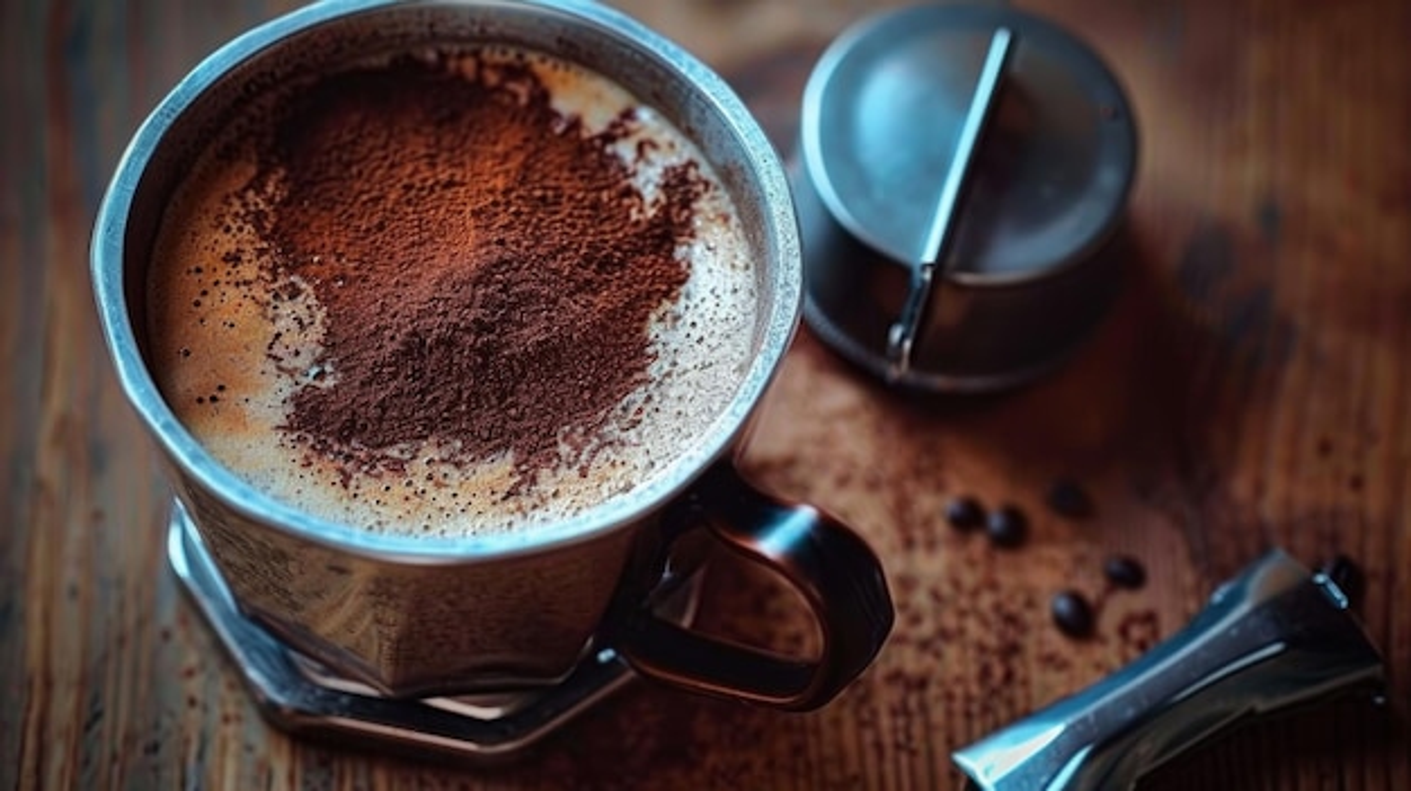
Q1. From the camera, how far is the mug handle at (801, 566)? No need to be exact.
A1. ~30 centimeters.

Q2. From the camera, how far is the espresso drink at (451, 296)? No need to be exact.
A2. ~31 centimeters.

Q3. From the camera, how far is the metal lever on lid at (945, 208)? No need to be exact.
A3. ~37 centimeters.

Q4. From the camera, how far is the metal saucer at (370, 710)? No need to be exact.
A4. ~34 centimeters.

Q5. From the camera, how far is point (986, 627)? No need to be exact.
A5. ~36 centimeters.

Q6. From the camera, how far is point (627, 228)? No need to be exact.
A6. ~32 centimeters.

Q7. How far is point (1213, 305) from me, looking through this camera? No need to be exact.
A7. ~39 centimeters.

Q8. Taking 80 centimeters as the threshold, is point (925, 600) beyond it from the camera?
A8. No.

